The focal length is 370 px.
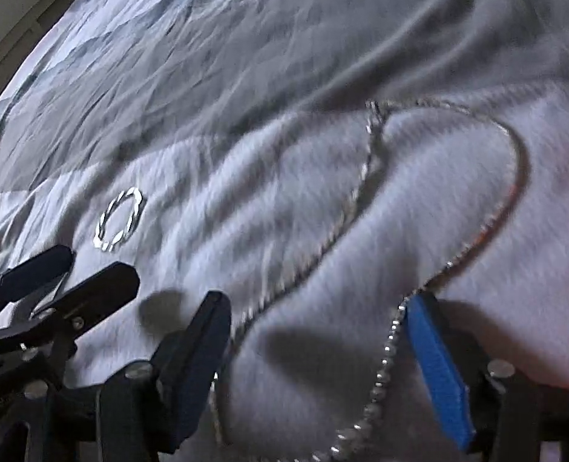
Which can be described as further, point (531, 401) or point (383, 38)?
point (383, 38)

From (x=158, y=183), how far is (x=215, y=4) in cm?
20.3

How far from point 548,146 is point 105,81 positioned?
36.3 centimetres

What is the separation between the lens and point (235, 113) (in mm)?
192

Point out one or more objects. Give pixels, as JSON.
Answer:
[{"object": "long silver necklace", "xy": [368, 180]}]

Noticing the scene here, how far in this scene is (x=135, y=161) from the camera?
8.46 inches

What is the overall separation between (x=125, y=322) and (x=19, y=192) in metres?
0.237

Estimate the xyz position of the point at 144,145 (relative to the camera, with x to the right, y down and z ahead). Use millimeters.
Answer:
(-89, -52, 218)

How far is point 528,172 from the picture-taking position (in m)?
0.113

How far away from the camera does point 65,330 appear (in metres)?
0.120

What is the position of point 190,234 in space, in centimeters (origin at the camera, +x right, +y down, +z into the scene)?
(-4.3, 0.2, 16.6)

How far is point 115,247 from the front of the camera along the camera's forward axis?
7.34 inches

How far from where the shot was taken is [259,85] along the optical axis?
0.641 feet

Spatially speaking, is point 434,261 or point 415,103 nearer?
point 434,261

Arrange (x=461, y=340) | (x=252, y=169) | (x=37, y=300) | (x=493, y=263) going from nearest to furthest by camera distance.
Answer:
(x=461, y=340), (x=493, y=263), (x=252, y=169), (x=37, y=300)

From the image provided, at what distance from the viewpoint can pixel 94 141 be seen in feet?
0.838

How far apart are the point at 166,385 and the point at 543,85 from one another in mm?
174

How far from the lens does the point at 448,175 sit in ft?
0.417
